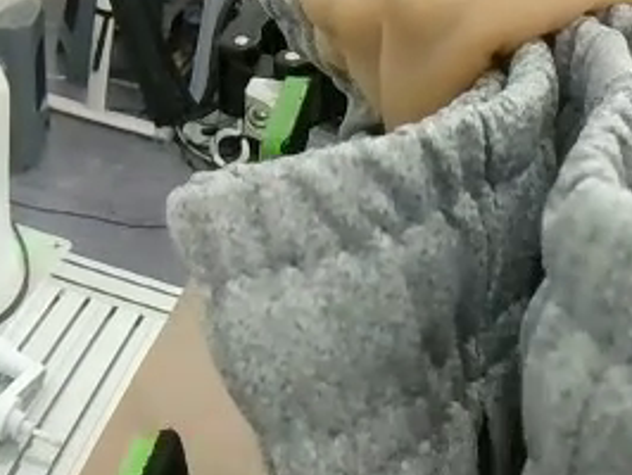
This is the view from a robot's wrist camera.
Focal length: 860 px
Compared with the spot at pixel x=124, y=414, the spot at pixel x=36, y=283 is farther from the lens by 30 centimetres.
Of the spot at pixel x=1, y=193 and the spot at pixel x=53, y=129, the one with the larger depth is the spot at pixel x=53, y=129.
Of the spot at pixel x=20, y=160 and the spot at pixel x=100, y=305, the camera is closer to the spot at pixel x=100, y=305.
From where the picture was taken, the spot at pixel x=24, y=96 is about 221 centimetres away.
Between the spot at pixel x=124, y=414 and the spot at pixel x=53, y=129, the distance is 220 centimetres.
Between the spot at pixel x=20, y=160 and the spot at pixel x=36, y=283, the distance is 158 centimetres.
